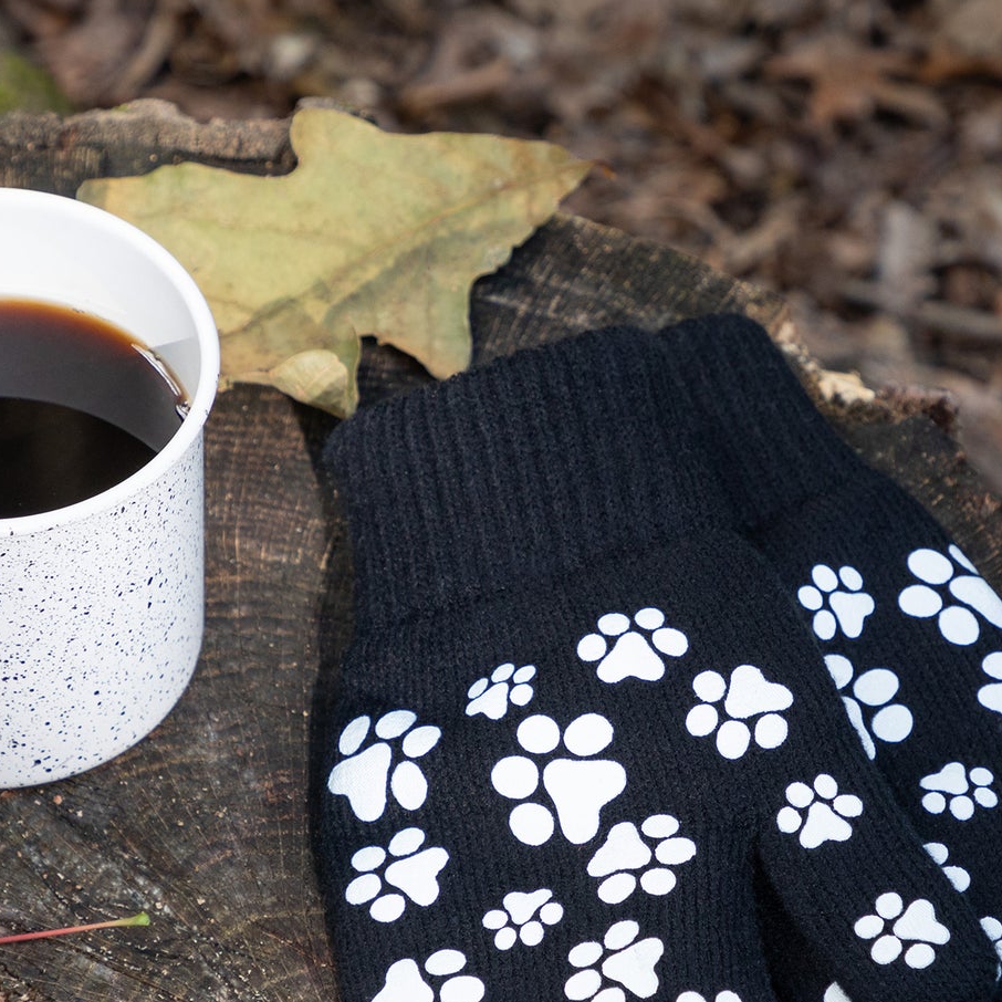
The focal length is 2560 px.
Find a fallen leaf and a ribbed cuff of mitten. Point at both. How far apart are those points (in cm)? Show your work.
Fallen leaf: at (344, 246), depth ≈ 56.7 cm
Ribbed cuff of mitten: at (517, 476), depth ≈ 53.3 cm
Gap across the image ≈ 6.7 cm
Depth gap = 56.7 - 53.3 = 3.4 cm
Straight-line distance = √(gap across the image² + depth gap²) = √(6.7² + 3.4²) = 7.5 cm
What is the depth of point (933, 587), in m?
0.54
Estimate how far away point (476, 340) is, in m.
0.57
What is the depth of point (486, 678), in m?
0.52
